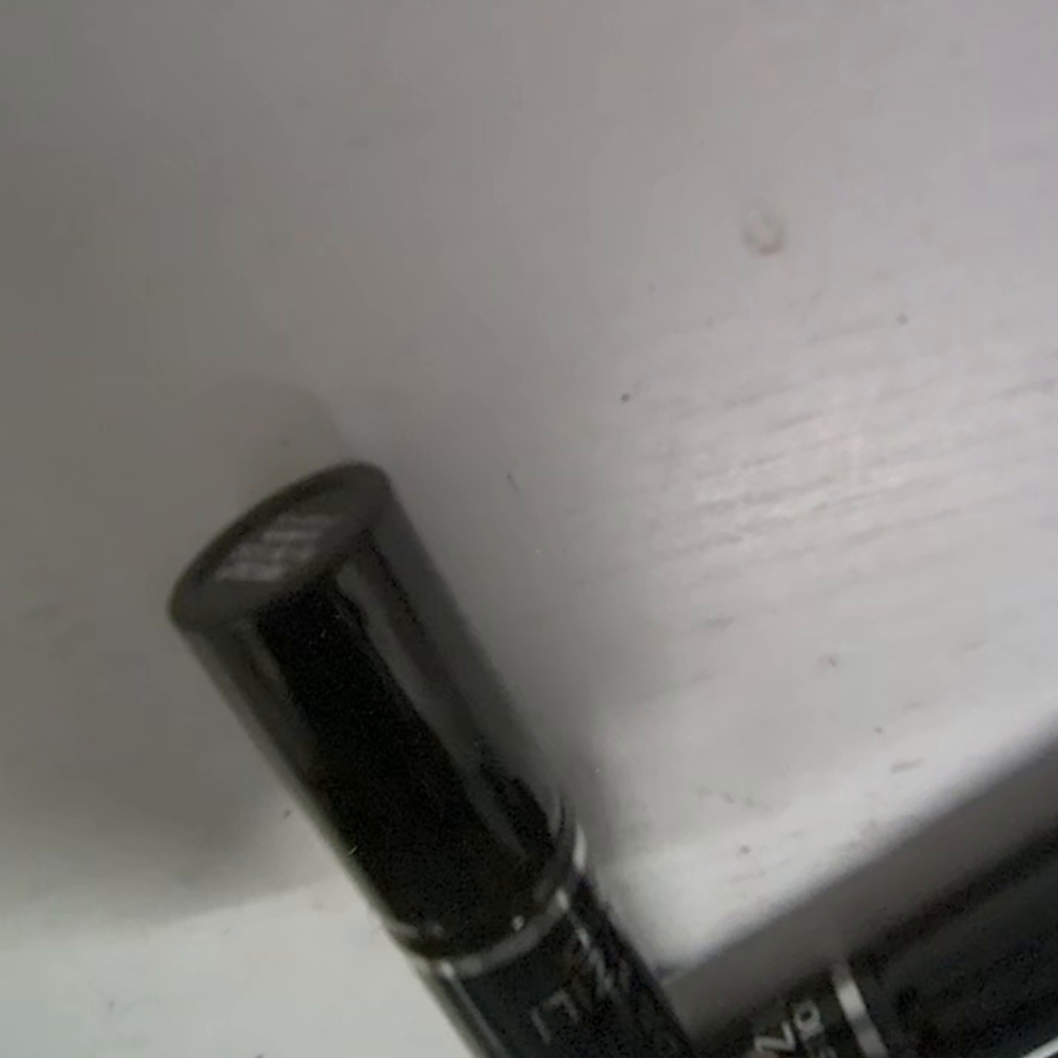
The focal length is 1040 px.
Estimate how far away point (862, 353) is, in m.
0.093
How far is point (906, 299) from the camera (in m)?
0.091
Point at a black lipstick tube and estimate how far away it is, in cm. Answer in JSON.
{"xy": [310, 609], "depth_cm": 7.8}
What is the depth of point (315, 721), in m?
0.082
